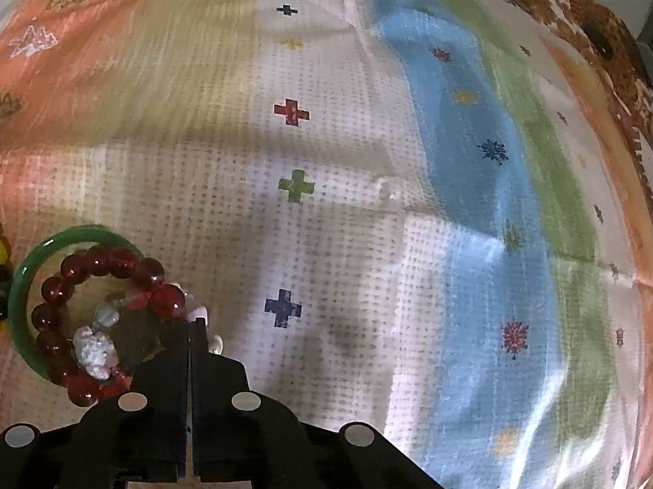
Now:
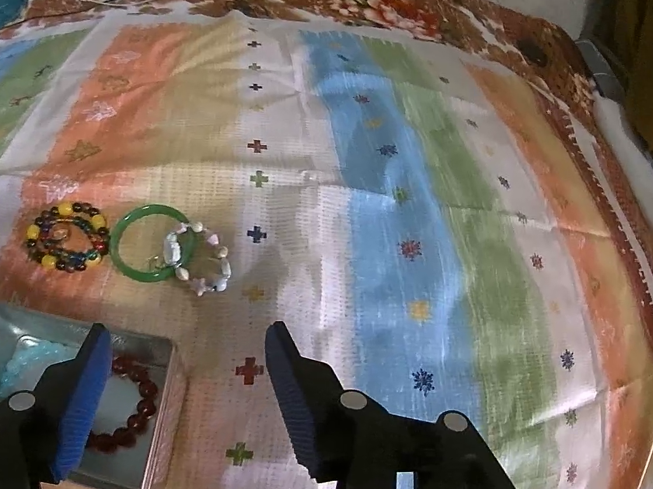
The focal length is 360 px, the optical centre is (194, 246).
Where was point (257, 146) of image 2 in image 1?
[291, 111]
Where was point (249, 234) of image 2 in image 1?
[269, 308]
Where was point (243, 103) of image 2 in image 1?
[266, 34]
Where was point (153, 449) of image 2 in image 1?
out of view
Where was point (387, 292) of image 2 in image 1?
[474, 418]
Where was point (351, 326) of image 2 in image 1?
hidden
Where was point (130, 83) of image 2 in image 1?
out of view
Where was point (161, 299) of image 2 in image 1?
hidden
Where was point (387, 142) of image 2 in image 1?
[490, 135]
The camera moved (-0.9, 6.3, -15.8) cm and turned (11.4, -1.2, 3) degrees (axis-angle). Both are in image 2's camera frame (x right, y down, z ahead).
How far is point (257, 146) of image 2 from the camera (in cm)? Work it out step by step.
Same point in image 1: (291, 111)
Lens distortion: too large to triangulate
Estimated depth ≈ 35.2 cm
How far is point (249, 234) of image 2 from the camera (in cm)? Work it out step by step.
Same point in image 1: (269, 308)
Lens distortion: small
With the camera's turn undone = (269, 308) rotated by (-11.4, 1.2, -3) degrees = (287, 381)
Disparity in y = 381 - 234 = 147 px
Pixels from centre = 381 - 246 = 135 px
Depth = (focal length · move down - pixels from centre · move ahead) / disparity = (360 · 6.3 - 135 · (-15.8)) / 147 = (2268 - (-2133)) / 147 = 4401 / 147 = 29.9 cm
